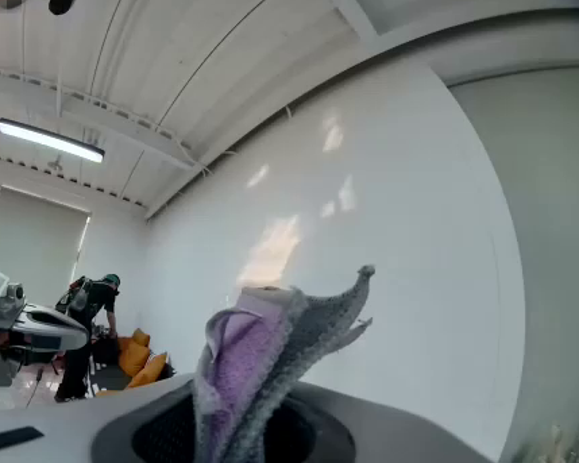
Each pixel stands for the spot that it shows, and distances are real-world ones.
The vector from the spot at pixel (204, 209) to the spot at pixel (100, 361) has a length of 7.1 feet.
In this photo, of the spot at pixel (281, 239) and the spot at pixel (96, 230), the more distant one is the spot at pixel (96, 230).
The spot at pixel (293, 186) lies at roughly 4.3 feet from the camera.
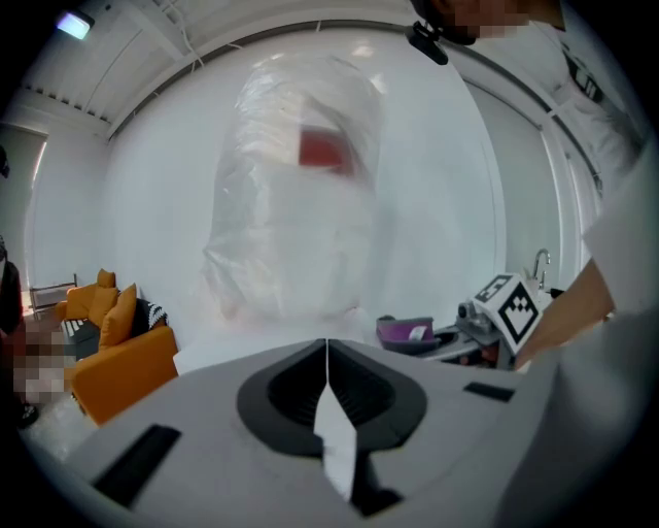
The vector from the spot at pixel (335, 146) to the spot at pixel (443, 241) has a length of 2.0 feet.
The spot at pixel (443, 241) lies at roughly 1.8 feet from the camera.
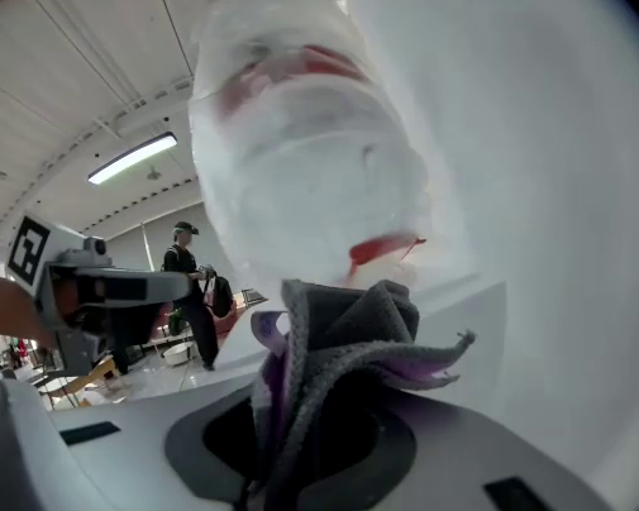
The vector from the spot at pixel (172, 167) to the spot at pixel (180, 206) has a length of 2.9 feet.
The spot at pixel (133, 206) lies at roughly 9.3 feet from the camera.
